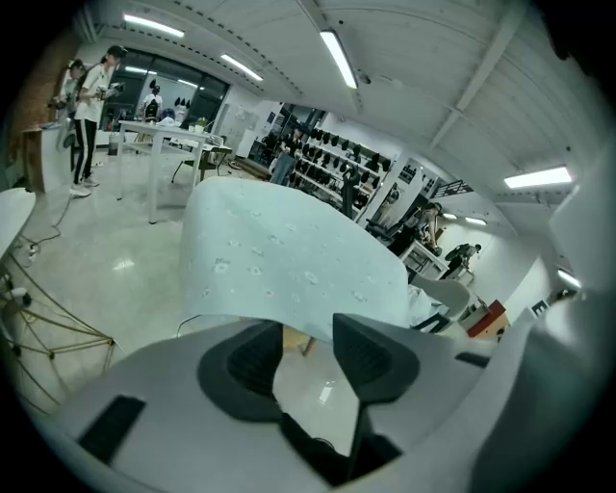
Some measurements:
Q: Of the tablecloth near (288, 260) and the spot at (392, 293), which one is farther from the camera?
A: The spot at (392, 293) is more distant.
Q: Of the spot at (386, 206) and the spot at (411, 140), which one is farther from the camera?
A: The spot at (386, 206) is more distant.
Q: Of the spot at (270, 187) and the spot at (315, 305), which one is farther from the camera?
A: The spot at (270, 187) is more distant.
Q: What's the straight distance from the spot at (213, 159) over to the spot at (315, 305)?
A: About 4.1 m.
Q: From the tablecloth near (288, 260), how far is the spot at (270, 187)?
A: roughly 0.4 m
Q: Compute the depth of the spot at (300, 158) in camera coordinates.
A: Roughly 3.2 m.
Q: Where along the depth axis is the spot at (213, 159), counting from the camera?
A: Its depth is about 2.8 m.
